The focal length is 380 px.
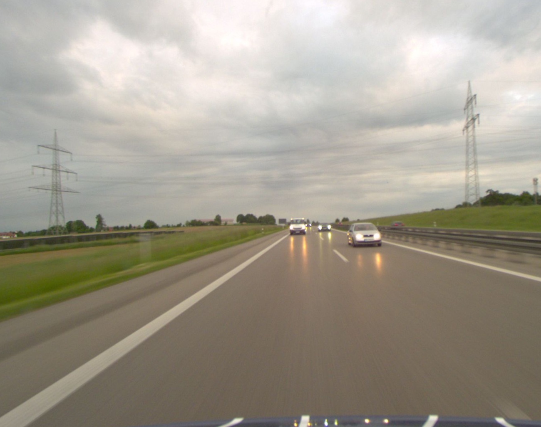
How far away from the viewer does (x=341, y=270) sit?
40.3 feet

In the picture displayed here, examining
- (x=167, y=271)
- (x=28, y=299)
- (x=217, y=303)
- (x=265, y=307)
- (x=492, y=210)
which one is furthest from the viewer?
(x=492, y=210)

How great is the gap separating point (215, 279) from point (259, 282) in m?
1.68

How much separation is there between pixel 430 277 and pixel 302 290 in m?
3.76

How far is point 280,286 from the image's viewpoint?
32.4 feet

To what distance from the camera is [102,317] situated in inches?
297

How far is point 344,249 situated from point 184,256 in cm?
872

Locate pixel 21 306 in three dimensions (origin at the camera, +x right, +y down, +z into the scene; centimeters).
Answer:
(-579, 221, 945)

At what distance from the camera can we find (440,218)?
75.3 meters

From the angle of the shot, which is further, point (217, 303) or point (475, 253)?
point (475, 253)

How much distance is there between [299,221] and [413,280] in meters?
40.9

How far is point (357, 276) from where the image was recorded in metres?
11.0

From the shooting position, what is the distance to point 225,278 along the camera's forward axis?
1183cm

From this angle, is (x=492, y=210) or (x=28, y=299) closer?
(x=28, y=299)

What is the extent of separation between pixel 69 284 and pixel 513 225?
4592 cm

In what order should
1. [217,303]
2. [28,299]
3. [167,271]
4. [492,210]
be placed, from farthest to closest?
[492,210]
[167,271]
[28,299]
[217,303]

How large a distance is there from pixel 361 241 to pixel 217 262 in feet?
36.3

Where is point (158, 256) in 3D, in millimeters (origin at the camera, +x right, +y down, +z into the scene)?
(-5867, 2326, 20954)

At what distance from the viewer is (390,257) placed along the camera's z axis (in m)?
15.6

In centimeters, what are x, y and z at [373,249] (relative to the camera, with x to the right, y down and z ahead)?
(578, 198, 2031)

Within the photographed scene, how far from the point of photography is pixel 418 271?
1131cm

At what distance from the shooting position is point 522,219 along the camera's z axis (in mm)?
46012

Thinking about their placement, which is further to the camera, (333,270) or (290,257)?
(290,257)
